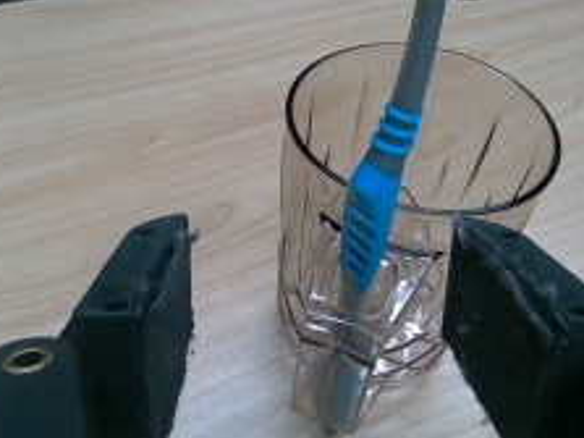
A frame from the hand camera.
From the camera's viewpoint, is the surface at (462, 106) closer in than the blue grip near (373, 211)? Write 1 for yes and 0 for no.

0

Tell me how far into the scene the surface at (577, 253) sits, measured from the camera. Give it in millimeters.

approx. 270 mm

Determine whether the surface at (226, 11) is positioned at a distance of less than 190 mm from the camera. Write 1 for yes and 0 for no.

0

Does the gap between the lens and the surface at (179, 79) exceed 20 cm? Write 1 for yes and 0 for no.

1

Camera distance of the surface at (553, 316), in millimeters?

approx. 73 mm

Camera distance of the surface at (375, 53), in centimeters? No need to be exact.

approx. 20 cm

